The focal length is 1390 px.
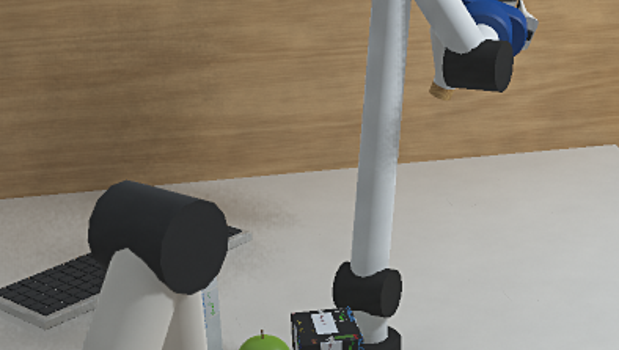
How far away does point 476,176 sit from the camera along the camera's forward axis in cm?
213.3

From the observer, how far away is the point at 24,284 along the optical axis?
178.9 cm

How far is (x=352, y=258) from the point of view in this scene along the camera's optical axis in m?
1.532

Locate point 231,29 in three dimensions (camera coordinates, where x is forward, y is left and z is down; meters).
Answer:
(2.101, 0.117, -0.220)

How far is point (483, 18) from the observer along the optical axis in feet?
5.100

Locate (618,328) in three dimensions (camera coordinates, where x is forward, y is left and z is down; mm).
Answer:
(1627, -359, 179)

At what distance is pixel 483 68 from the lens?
1473 millimetres

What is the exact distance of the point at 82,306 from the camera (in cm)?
173.0

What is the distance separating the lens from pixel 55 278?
1804mm

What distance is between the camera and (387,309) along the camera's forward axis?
1.525 metres

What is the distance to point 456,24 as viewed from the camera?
1.482 metres
